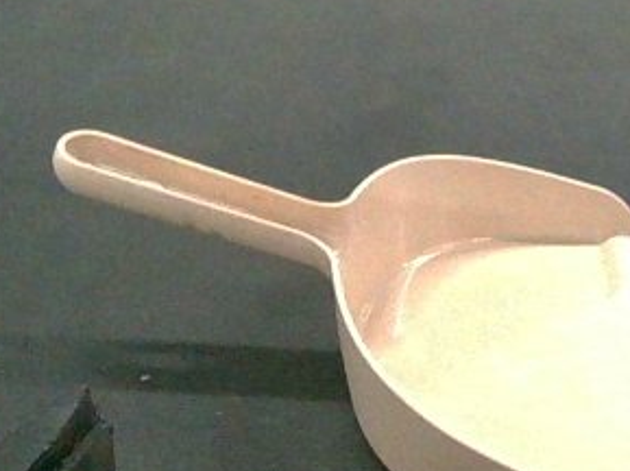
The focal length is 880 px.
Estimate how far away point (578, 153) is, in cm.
63.3
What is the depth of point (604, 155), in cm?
63.3
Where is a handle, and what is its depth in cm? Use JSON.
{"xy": [110, 168], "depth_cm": 38.8}
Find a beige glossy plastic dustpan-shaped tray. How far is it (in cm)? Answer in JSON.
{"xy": [511, 371], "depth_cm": 41.6}
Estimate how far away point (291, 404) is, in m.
0.392
